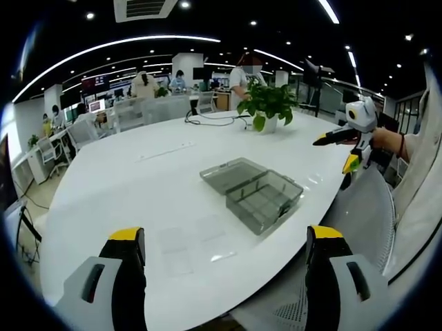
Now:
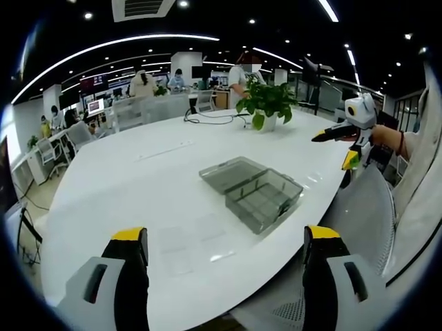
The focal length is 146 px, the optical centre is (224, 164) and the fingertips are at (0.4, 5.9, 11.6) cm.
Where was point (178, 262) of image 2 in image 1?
[178, 263]
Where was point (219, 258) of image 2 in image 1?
[220, 258]
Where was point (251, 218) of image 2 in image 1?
[251, 219]
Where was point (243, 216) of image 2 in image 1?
[243, 216]
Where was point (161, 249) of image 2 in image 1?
[161, 250]
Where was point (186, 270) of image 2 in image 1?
[186, 271]
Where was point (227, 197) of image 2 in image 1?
[228, 198]
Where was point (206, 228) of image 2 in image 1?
[208, 228]
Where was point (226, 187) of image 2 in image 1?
[227, 188]
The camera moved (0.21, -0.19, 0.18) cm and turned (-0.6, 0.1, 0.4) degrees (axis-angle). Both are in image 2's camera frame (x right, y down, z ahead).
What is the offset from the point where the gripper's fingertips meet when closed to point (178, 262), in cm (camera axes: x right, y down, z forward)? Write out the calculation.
In image 1: (178, 263)
Lens distortion: too large to triangulate
Depth ≈ 20.9 cm
Right of the camera ≈ -8.2 cm
Down from the camera ≈ 17.6 cm
From the fingertips = (right, down, depth) − fingertips = (-8.2, 17.6, 20.9) − (0.4, 5.9, 11.6) = (-8.6, 11.7, 9.3) cm
Between the fingers? no
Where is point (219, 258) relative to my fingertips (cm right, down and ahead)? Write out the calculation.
In image 1: (220, 258)
Lens distortion: too large to triangulate
Depth ≈ 22.3 cm
Right of the camera ≈ -0.8 cm
Down from the camera ≈ 16.8 cm
From the fingertips = (right, down, depth) − fingertips = (-0.8, 16.8, 22.3) − (0.4, 5.9, 11.6) = (-1.2, 10.9, 10.7) cm
Between the fingers? no
